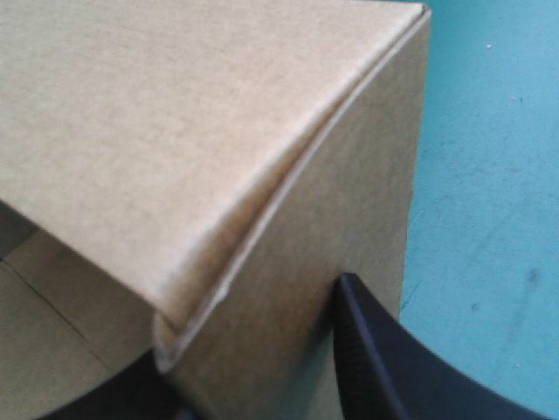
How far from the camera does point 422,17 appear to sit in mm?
102

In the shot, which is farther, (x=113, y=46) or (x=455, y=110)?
(x=455, y=110)

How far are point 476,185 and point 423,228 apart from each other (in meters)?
0.048

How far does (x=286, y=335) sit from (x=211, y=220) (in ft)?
0.130

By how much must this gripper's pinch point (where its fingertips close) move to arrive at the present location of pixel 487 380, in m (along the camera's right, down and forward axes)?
(0.100, 0.060, 0.089)

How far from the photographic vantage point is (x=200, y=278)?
0.212ft

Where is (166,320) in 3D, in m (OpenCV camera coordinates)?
(-0.016, 0.019, 0.061)

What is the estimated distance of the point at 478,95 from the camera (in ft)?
1.066

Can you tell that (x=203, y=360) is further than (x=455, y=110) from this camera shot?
No

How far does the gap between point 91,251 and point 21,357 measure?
9.82 inches

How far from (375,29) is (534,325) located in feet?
0.644

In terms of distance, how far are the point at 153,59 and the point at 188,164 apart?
0.037 metres

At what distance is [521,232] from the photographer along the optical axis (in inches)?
9.98

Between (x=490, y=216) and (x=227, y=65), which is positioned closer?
(x=227, y=65)

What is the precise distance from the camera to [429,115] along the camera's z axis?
0.323 metres

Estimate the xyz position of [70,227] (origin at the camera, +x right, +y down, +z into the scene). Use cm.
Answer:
(-3.2, 0.6, 6.7)

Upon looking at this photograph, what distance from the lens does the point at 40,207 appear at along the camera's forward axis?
7.0cm

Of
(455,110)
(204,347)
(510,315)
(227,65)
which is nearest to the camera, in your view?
(204,347)

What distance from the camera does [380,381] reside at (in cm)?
7.4

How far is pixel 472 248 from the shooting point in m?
0.254

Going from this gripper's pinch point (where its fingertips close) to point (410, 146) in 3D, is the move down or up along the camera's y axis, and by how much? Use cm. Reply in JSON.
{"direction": "up", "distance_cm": 4.5}

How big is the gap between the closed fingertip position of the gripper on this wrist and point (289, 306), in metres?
0.033

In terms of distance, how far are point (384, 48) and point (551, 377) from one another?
0.196m

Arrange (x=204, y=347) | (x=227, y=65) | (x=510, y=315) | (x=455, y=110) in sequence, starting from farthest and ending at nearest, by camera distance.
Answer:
(x=455, y=110) > (x=510, y=315) > (x=227, y=65) > (x=204, y=347)

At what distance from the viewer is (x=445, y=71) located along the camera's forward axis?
0.348m

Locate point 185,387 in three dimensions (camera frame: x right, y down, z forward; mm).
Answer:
(-14, 30, 65)

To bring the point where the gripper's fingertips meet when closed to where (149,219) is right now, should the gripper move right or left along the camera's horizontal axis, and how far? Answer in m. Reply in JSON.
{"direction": "left", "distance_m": 0.021}
